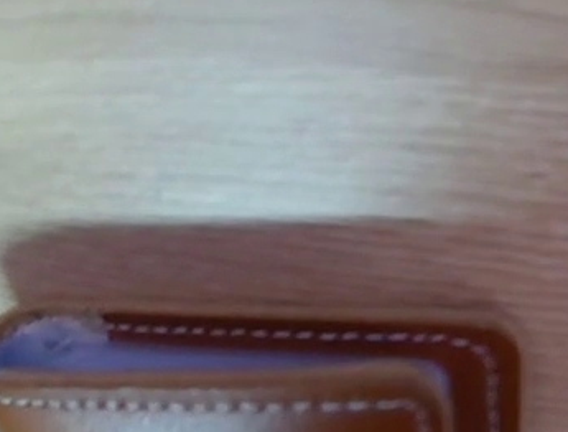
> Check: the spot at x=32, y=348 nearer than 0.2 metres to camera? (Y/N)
Y
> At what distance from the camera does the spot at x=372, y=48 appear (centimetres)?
6.9 centimetres
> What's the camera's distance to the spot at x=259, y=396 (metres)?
0.074 metres
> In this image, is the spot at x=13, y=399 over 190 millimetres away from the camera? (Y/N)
N
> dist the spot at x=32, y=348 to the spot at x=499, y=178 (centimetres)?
6.6 centimetres
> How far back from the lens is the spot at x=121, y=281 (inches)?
3.8 inches
